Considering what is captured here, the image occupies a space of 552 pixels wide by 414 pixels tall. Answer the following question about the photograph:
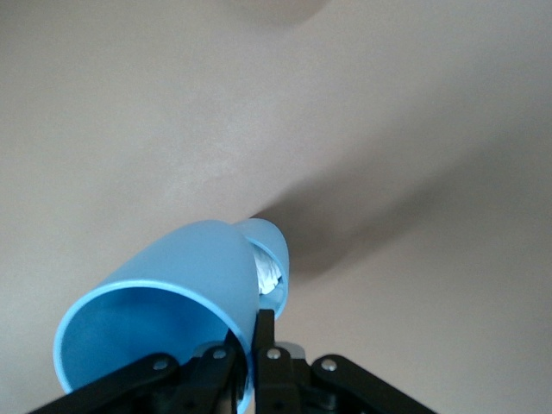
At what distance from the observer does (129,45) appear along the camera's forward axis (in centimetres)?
32.0

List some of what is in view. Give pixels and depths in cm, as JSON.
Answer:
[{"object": "cup", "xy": [173, 285], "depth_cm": 11.6}]

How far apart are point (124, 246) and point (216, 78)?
0.666ft

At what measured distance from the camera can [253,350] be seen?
12.6 centimetres

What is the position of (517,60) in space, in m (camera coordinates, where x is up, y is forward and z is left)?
(0.127, 0.285, -0.206)

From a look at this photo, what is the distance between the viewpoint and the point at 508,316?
329 millimetres

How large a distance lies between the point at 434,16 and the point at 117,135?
317 mm

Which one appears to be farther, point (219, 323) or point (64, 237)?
point (64, 237)

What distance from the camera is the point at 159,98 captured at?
12.86 inches

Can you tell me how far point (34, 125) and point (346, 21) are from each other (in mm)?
330

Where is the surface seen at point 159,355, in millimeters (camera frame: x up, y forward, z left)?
(-50, 113, 40)

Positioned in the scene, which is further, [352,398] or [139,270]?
[139,270]

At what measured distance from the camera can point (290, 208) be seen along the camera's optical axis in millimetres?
333

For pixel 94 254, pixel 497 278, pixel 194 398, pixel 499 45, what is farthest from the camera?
pixel 94 254

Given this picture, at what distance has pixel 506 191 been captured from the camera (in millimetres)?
307

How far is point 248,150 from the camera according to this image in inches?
12.87

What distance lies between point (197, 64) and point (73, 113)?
0.460 ft

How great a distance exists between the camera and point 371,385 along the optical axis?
0.326 ft
